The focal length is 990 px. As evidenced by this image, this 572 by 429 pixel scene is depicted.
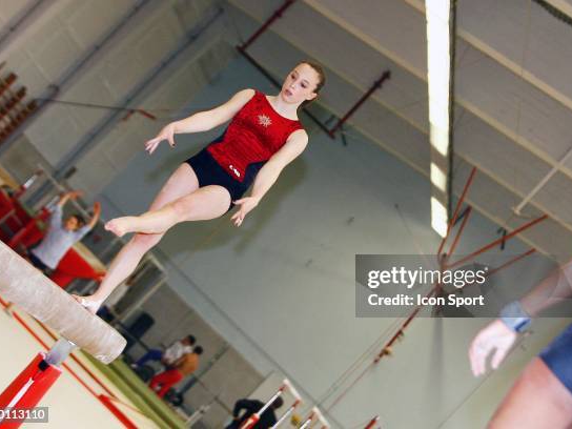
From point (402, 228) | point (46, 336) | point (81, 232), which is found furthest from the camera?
point (402, 228)

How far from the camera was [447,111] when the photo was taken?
11183 mm

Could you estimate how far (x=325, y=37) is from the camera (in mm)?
14034

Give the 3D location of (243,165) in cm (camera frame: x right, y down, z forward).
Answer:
(-27, -31, 632)

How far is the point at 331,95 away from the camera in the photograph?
15290 mm

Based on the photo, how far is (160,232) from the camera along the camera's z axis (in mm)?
5904

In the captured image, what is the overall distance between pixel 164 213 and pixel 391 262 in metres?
9.81

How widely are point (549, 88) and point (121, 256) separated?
216 inches

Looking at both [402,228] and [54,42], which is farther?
[402,228]

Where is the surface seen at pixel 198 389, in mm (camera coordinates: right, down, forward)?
(-1351, 2694, 15298)

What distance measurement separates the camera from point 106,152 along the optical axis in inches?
612

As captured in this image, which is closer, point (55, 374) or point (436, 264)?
point (55, 374)

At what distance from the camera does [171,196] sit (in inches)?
242

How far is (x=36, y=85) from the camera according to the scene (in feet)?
44.2

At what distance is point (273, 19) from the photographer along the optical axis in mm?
14261

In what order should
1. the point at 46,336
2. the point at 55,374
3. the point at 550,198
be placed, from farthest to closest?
the point at 550,198 > the point at 46,336 > the point at 55,374

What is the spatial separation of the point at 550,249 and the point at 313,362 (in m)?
3.94

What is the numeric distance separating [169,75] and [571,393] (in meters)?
12.4

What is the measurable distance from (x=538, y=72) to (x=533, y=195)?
11.1 ft

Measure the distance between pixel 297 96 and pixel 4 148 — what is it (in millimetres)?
8341

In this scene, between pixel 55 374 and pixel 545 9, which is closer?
pixel 55 374

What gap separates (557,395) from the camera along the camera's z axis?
12.3 feet

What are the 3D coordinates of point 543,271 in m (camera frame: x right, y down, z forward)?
(3.84, 0.86, 14.80)
